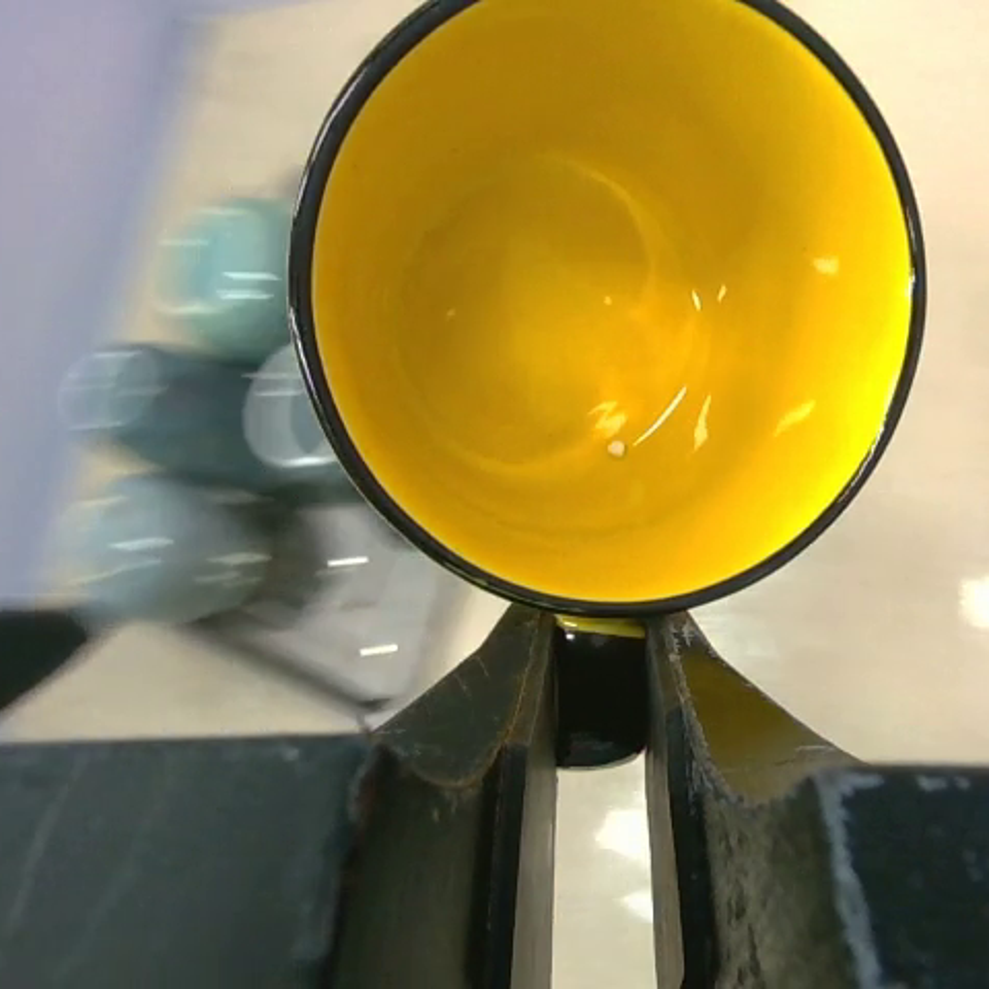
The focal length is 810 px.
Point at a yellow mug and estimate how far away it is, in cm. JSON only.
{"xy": [606, 262], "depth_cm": 15.2}
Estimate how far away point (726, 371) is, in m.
0.149
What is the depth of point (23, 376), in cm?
63.3
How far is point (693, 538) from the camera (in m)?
0.128
